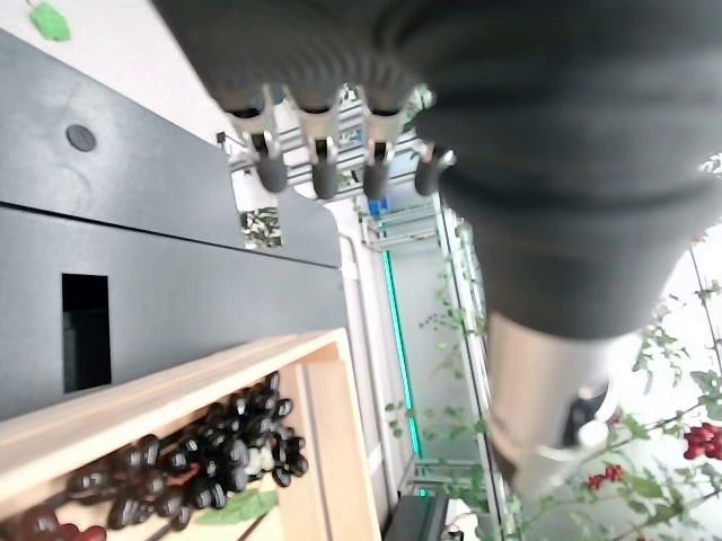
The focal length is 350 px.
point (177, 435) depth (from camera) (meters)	0.319
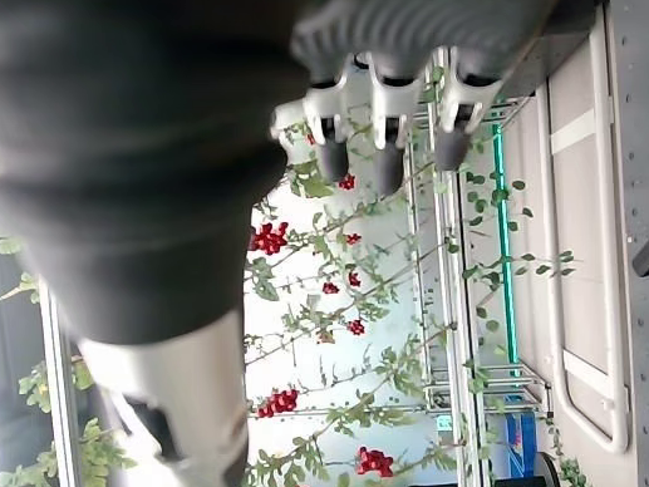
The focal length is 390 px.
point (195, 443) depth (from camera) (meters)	0.080
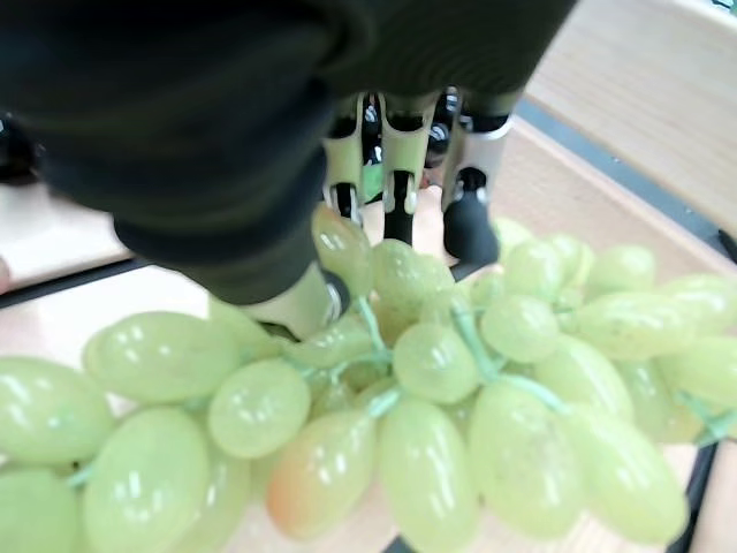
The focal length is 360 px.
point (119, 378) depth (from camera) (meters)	0.093
